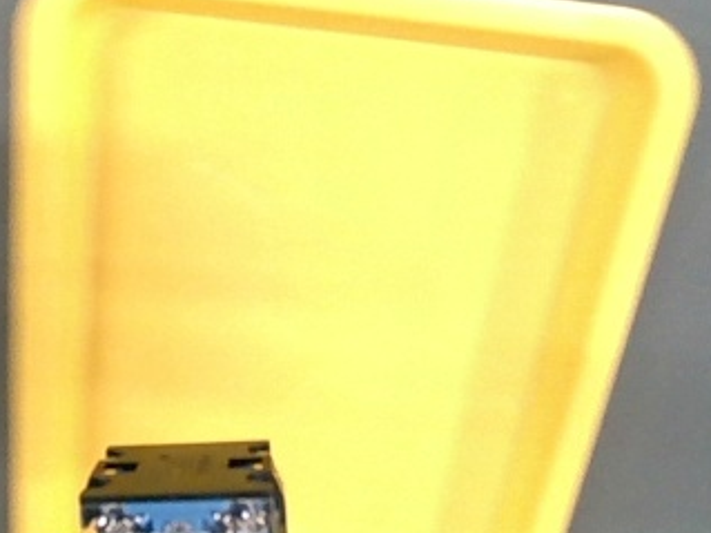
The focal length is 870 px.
What distance separates the surface at <139, 420> from the camera, in centimeters?
Answer: 41.5 cm
I'm checking: the surface at <451, 422> further than 30 cm from the camera?
Answer: yes
Which of these is closer to the viewer: the surface at <21, 154> or the surface at <355, 491>?
Answer: the surface at <21, 154>
What's the length of the vector from the surface at <139, 420> to the surface at <21, 154>, in centimeters?
Answer: 14.7 cm
How far away from the viewer does the surface at <598, 344> sit, in centimeters?
Answer: 39.5 cm
